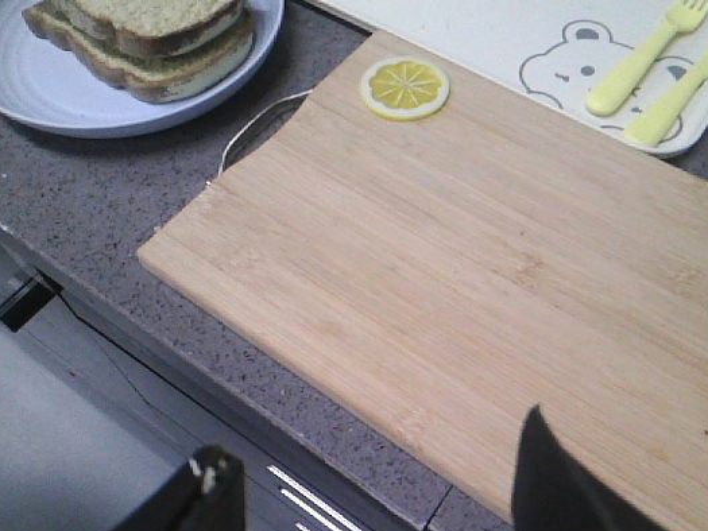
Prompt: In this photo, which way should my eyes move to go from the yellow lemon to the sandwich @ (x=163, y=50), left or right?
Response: Left.

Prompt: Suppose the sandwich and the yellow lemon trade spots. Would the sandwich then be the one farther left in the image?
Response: No.

